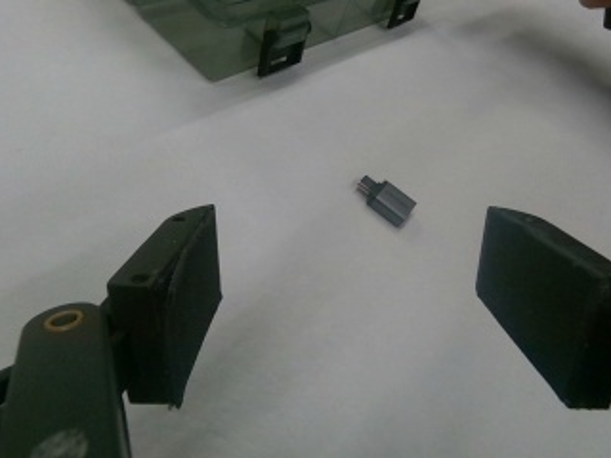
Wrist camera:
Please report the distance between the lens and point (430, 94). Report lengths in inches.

Approximately 9.9 in

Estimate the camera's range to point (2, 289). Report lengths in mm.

Approximately 124 mm

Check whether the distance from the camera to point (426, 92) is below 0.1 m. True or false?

False

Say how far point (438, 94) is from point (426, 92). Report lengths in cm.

Approximately 0.8 cm

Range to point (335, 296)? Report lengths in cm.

Approximately 15.6 cm

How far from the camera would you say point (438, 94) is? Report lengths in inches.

Approximately 9.9 in

